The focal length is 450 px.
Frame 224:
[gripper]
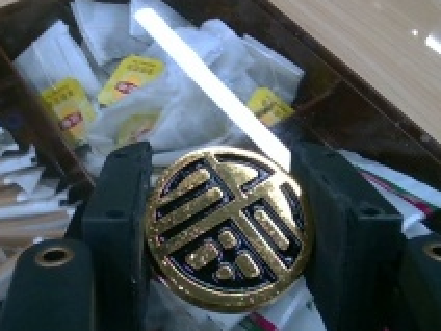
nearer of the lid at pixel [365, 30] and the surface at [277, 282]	surface at [277, 282]
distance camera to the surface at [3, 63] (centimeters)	21.9
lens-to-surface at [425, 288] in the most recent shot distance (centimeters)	6.3
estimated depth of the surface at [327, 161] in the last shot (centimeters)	9.4
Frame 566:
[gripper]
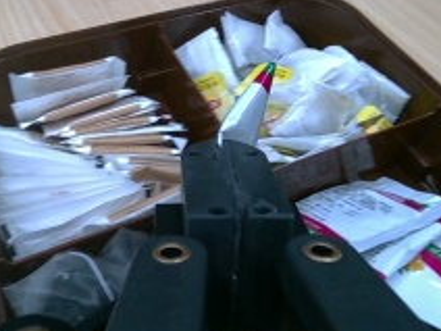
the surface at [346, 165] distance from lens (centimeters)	26.2
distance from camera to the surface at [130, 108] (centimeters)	26.0
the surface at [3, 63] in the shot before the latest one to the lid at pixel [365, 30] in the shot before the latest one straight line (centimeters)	24.4
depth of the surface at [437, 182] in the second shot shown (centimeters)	28.3
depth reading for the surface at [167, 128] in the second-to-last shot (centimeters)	20.6
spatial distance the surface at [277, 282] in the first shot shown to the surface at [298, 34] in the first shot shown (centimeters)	16.9
